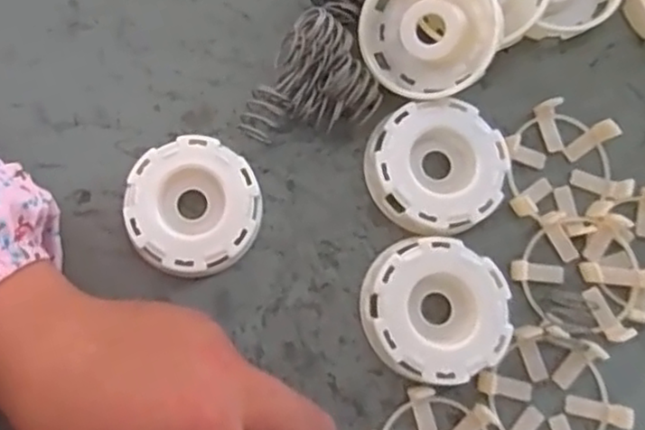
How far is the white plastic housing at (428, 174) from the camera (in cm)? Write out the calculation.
Edge pixels: (363, 166), (510, 166)
True size: about 7.3 cm
Size in the image = 510 - 363 = 147 px
Focal length: about 670 px
Distance = focal length * true size / size in the image = 670 * 7.3 / 147 = 33.3 cm
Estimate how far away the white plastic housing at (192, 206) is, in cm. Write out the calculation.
Edge pixels: (191, 135), (191, 278)
True size: about 7.0 cm
Size in the image = 278 - 135 = 143 px
Distance = focal length * true size / size in the image = 670 * 7.0 / 143 = 32.8 cm
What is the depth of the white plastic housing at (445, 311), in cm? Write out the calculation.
Edge pixels: (359, 311), (509, 311)
True size: about 7.1 cm
Size in the image = 509 - 359 = 150 px
Distance = focal length * true size / size in the image = 670 * 7.1 / 150 = 31.7 cm
